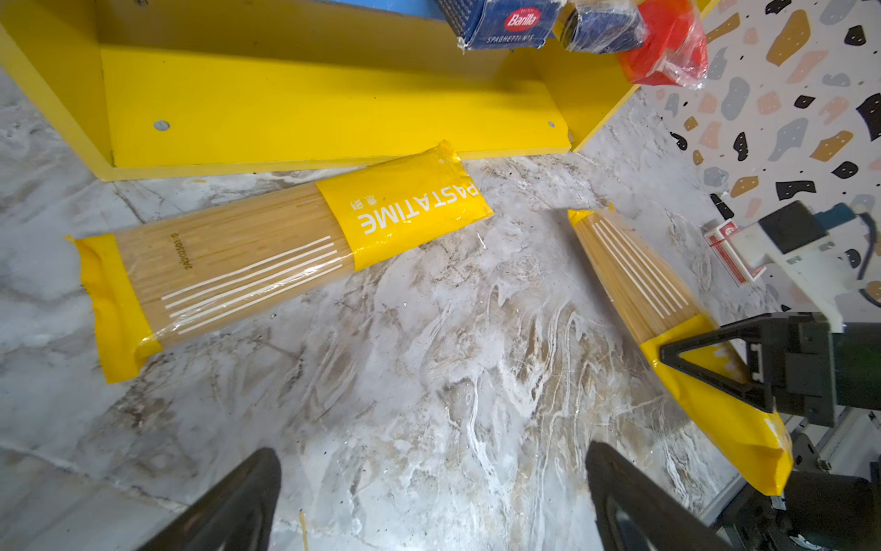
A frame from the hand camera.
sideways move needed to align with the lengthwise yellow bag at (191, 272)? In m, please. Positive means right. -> -0.154
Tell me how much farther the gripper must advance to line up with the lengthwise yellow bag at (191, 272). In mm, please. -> 123
